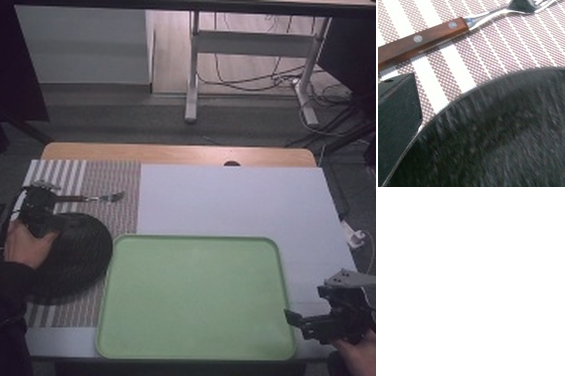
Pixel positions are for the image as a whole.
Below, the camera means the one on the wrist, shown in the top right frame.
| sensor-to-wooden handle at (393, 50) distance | 14.8 centimetres |
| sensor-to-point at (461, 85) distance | 14.7 centimetres |
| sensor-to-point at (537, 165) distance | 11.6 centimetres |
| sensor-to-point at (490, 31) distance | 16.3 centimetres |
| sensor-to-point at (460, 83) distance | 14.7 centimetres |
